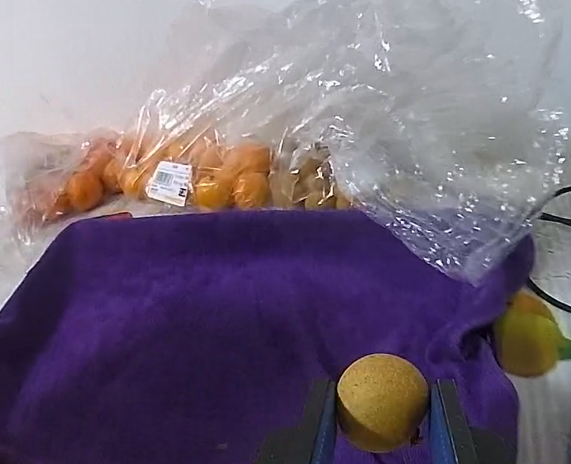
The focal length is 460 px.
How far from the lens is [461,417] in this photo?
0.088 metres

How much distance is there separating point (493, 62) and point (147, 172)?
333mm

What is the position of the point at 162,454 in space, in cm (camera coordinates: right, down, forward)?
(-6.9, 11.3, 21.7)

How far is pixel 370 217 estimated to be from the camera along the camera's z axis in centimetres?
29.2

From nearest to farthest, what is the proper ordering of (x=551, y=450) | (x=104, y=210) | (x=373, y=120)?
1. (x=551, y=450)
2. (x=373, y=120)
3. (x=104, y=210)

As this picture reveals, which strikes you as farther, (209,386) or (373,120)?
(373,120)

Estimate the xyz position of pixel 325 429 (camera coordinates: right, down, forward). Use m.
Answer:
(0.007, 0.041, 0.091)

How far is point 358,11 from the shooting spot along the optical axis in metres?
0.350

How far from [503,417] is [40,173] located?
0.460 m

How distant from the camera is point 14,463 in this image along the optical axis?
0.623ft

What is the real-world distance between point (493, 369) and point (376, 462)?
0.068 m

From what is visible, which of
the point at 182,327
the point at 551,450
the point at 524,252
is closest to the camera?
the point at 551,450

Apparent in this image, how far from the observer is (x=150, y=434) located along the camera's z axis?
0.229 meters

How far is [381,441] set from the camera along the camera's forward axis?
10.3 centimetres

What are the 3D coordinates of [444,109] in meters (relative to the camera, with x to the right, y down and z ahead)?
(0.100, -0.081, 0.281)

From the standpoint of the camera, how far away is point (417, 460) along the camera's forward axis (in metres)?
0.184

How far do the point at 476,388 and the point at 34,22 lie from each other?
588 millimetres

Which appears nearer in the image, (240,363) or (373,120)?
(240,363)

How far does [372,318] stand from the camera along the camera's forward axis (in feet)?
0.869

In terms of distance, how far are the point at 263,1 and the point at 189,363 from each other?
322mm

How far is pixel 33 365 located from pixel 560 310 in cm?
36.0

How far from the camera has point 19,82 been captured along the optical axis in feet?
1.708

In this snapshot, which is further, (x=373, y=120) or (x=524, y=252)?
(x=373, y=120)
